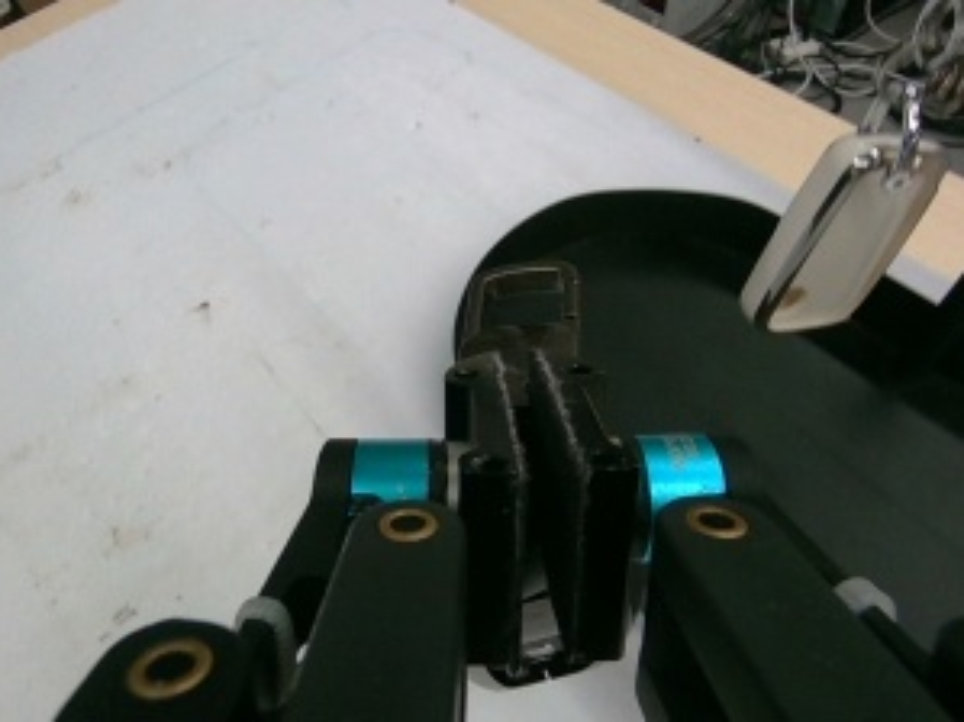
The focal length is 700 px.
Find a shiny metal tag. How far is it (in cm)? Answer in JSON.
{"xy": [839, 233], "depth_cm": 20.0}
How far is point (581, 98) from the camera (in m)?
0.39
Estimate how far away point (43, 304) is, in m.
0.35
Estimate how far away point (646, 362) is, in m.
0.29
